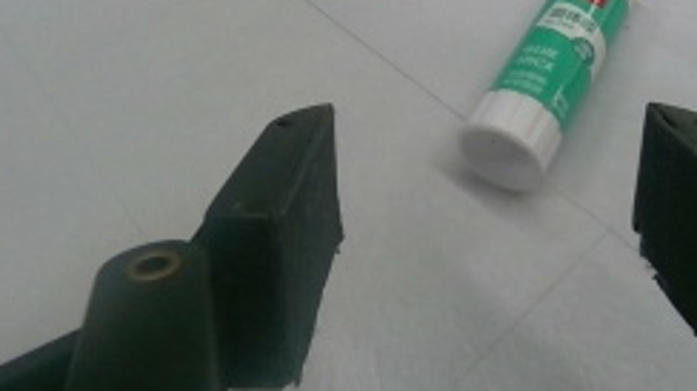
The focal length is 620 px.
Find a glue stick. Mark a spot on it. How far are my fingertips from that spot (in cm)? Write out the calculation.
Where the fingertips would meet: at (481, 152), depth ≈ 11.2 cm
Glue stick: at (515, 127), depth ≈ 15.7 cm
Forward = object depth - fingertip depth = 15.7 - 11.2 = 4.5 cm
Right of the fingertips ≈ 1.2 cm
Down from the fingertips ≈ -0.4 cm
Straight-line distance = sqrt(forward^2 + right^2 + down^2) = sqrt(4.5^2 + 1.2^2 + (-0.4)^2) = 4.7 cm
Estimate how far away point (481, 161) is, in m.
0.168
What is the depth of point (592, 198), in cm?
17.0
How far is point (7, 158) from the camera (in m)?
0.195
